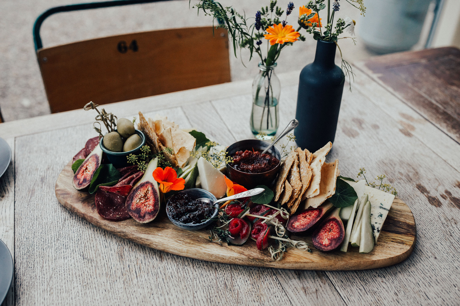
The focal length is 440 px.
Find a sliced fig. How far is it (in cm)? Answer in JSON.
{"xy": [145, 196], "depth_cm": 64.4}
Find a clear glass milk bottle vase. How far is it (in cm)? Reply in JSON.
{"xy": [266, 102], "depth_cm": 76.1}
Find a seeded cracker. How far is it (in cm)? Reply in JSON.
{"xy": [303, 175], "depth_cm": 62.3}
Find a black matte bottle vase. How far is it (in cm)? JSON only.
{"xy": [318, 99], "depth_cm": 68.3}
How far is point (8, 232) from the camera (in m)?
0.64
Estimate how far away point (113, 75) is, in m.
1.02
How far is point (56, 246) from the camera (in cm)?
61.8
